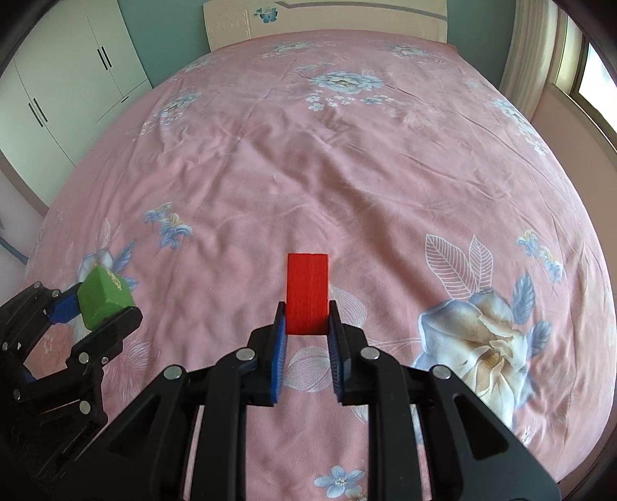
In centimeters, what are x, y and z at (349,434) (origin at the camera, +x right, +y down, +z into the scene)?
(4.2, 17.7, 17.6)

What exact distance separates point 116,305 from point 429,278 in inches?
11.42

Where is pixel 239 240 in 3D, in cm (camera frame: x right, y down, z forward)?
(-8.8, -1.6, 30.8)

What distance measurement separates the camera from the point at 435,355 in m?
0.20

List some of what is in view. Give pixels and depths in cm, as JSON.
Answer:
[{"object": "green cube", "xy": [105, 297], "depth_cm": 9.3}, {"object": "flat red block", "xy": [307, 291], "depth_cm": 11.1}, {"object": "pink floral bed cover", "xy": [347, 174], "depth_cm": 33.9}]

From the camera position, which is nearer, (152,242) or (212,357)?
(212,357)

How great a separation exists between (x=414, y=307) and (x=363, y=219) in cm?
13.0

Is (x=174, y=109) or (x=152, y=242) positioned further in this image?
(x=174, y=109)

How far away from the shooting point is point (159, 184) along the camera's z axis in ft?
1.30

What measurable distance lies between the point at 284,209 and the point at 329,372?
217 mm

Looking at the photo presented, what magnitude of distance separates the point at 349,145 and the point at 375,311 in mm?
283

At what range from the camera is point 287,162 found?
1.235ft

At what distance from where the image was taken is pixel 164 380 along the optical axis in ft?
0.20

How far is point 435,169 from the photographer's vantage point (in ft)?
1.09

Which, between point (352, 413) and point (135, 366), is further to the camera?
point (135, 366)

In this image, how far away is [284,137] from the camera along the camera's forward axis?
415 millimetres

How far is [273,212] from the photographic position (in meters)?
0.33

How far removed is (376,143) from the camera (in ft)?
1.23
